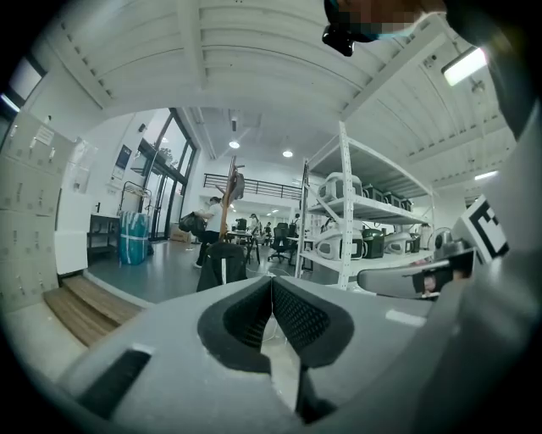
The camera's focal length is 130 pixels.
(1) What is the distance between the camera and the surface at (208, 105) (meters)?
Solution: 1.23 meters
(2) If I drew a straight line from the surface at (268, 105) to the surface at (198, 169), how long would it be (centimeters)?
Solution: 561 centimeters
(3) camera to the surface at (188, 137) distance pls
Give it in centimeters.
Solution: 441 centimeters
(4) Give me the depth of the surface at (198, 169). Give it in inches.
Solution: 218 inches
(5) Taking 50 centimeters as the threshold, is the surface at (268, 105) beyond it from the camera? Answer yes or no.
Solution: yes
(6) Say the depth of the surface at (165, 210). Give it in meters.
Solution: 3.90 meters
